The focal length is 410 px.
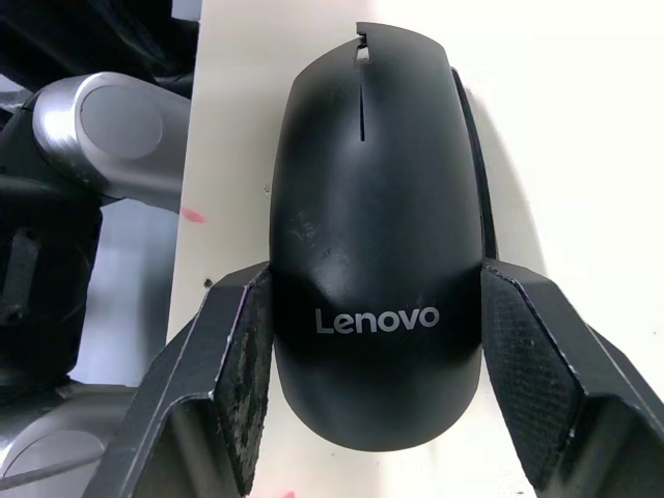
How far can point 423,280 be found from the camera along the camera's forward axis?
0.086 metres

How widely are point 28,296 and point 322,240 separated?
23.8 centimetres

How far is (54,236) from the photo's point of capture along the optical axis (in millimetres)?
263

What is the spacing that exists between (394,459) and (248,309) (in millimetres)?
84

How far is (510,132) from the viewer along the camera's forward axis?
14.2 centimetres

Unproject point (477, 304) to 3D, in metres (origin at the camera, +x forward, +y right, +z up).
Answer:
(0.091, 0.032, -0.014)

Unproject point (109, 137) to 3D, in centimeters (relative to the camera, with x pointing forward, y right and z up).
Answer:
(28.3, -15.8, 7.5)

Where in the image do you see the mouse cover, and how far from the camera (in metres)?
[375,227], 0.087 metres

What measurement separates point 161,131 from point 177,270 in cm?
20.5

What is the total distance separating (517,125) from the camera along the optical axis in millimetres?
143

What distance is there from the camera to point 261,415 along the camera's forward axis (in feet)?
0.259

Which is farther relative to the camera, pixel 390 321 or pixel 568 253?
pixel 568 253

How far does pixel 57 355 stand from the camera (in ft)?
0.893

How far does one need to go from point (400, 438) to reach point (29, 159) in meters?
0.304

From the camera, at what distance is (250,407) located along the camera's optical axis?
6.9 centimetres

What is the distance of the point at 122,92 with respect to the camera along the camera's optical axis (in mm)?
288

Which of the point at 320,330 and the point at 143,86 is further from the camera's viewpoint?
the point at 143,86

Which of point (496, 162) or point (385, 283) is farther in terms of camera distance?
point (496, 162)
